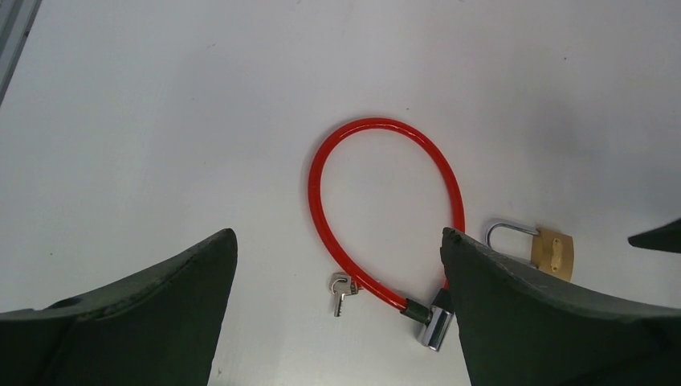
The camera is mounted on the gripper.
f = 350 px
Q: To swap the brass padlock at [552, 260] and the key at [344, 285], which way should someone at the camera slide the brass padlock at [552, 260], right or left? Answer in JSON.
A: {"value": "left"}
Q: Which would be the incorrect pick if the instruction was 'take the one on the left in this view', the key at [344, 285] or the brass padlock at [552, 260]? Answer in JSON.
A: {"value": "the brass padlock"}
